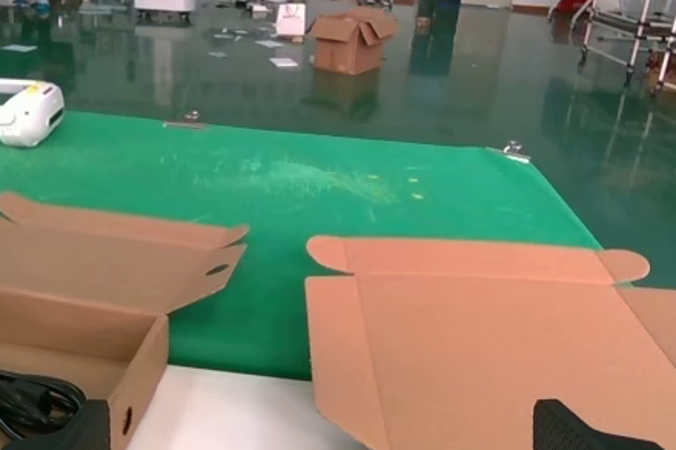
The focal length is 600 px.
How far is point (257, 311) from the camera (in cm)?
56.1
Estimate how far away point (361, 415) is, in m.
0.38
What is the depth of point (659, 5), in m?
4.38
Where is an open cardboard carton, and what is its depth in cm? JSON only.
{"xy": [351, 42], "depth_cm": 403.1}
